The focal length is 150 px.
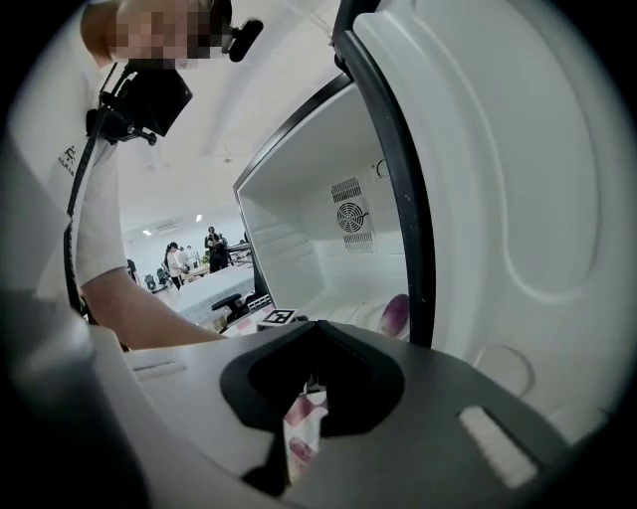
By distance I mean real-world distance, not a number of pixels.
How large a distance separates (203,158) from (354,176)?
16.025 ft

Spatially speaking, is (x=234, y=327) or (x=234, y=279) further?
(x=234, y=279)

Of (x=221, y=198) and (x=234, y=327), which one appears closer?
(x=234, y=327)

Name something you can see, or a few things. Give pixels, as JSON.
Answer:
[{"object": "eggplant", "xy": [397, 314]}]

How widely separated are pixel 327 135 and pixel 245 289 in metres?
1.288

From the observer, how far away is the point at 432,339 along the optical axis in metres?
0.075

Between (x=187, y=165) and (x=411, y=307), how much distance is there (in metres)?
5.193

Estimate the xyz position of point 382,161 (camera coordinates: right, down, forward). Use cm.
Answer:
(14.2, -19.4, 28.6)

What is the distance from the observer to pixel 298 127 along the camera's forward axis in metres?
0.179

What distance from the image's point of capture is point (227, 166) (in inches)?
149.49

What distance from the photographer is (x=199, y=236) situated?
426.0 centimetres

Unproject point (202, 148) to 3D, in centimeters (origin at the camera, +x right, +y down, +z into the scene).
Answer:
(-283.6, -250.8, 274.1)

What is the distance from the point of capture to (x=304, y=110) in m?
0.161

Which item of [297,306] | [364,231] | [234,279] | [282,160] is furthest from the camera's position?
[234,279]

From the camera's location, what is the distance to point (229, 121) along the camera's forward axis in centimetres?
231.8

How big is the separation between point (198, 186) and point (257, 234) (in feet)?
16.146

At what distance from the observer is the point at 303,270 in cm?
50.7

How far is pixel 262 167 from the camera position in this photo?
0.270 metres
